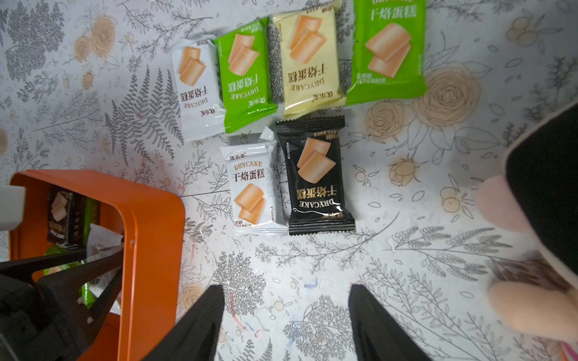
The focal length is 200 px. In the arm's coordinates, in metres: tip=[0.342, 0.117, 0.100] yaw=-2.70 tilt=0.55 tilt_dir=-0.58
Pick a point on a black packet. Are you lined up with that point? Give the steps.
Black packet: at (320, 213)
Spot straight below the gripper: (317, 242)
Error right in the image ~ 0.004 m
Error up in the image ~ 0.026 m
Image right, in the arm's axes = (cos(yaw), sin(yaw)) = (cos(-2.70), sin(-2.70)) = (-0.904, -0.427)
Image up, in the arm's axes = (-sin(yaw), cos(yaw)) = (0.427, -0.904)
Move = error right * image right + error up * image up = 0.004 * (-0.904, -0.427) + 0.026 * (0.427, -0.904) = (0.007, -0.025) m
Goal = tip + move = (0.342, 0.117) + (0.007, -0.025) = (0.349, 0.092) m
Length of the move = sqrt(0.007**2 + (-0.025)**2) = 0.026 m
Lined up (within 0.02 m)? 0.026 >= 0.02, so no
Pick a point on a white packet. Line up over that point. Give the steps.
White packet: at (250, 159)
Spot straight below the gripper: (317, 242)
Error right in the image ~ -0.055 m
Error up in the image ~ 0.067 m
Image right, in the arm's axes = (cos(yaw), sin(yaw)) = (cos(-2.70), sin(-2.70)) = (-0.904, -0.427)
Image up, in the arm's axes = (-sin(yaw), cos(yaw)) = (0.427, -0.904)
Move = error right * image right + error up * image up = -0.055 * (-0.904, -0.427) + 0.067 * (0.427, -0.904) = (0.078, -0.037) m
Goal = tip + move = (0.342, 0.117) + (0.078, -0.037) = (0.420, 0.080) m
Length of the move = sqrt(0.078**2 + (-0.037)**2) = 0.086 m
Lined up before the move (within 0.02 m)? 0.086 >= 0.02, so no
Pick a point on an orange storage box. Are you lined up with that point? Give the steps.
Orange storage box: at (143, 211)
Spot straight below the gripper: (317, 242)
Error right in the image ~ -0.147 m
Error up in the image ~ 0.024 m
Image right, in the arm's axes = (cos(yaw), sin(yaw)) = (cos(-2.70), sin(-2.70)) = (-0.904, -0.427)
Image up, in the arm's axes = (-sin(yaw), cos(yaw)) = (0.427, -0.904)
Move = error right * image right + error up * image up = -0.147 * (-0.904, -0.427) + 0.024 * (0.427, -0.904) = (0.143, 0.041) m
Goal = tip + move = (0.342, 0.117) + (0.143, 0.041) = (0.485, 0.158) m
Length of the move = sqrt(0.143**2 + 0.041**2) = 0.149 m
Lined up (within 0.02 m)? 0.149 >= 0.02, so no
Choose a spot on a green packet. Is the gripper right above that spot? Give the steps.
Green packet: at (390, 23)
Spot straight below the gripper: (317, 242)
Error right in the image ~ 0.052 m
Error up in the image ~ 0.148 m
Image right, in the arm's axes = (cos(yaw), sin(yaw)) = (cos(-2.70), sin(-2.70)) = (-0.904, -0.427)
Image up, in the arm's axes = (-sin(yaw), cos(yaw)) = (0.427, -0.904)
Move = error right * image right + error up * image up = 0.052 * (-0.904, -0.427) + 0.148 * (0.427, -0.904) = (0.016, -0.156) m
Goal = tip + move = (0.342, 0.117) + (0.016, -0.156) = (0.358, -0.039) m
Length of the move = sqrt(0.016**2 + (-0.156)**2) = 0.157 m
Lined up (within 0.02 m)? 0.157 >= 0.02, so no
